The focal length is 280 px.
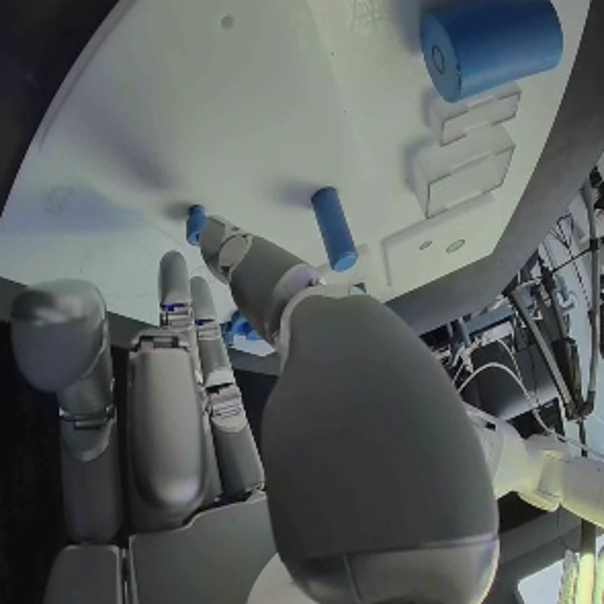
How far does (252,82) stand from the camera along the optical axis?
0.340 ft

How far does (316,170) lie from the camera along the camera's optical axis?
158 mm

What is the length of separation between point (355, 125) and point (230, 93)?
68 millimetres

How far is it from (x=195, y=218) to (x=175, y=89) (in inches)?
2.17

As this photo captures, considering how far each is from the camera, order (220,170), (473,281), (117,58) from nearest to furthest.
1. (117,58)
2. (220,170)
3. (473,281)

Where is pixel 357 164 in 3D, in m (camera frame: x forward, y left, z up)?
(0.162, -0.035, 0.068)

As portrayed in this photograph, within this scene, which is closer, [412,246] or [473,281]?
[412,246]

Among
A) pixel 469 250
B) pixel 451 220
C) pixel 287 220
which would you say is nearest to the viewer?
pixel 287 220

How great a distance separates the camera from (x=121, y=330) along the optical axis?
0.242 metres

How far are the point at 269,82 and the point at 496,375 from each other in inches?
68.43

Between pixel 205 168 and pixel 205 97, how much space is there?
34mm

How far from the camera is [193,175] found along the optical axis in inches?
5.11

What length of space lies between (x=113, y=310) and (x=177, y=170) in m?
0.144

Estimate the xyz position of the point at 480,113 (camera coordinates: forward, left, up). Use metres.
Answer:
(0.130, -0.104, 0.088)

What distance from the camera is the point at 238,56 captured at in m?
0.092

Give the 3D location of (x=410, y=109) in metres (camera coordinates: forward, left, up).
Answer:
(0.137, -0.062, 0.087)

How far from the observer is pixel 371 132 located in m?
0.144

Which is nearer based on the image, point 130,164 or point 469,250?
point 130,164

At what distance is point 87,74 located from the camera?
70mm

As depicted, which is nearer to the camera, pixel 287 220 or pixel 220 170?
pixel 220 170

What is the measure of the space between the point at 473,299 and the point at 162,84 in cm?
67.5

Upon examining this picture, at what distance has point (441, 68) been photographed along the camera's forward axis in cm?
9.7

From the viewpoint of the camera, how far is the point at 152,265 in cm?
18.3
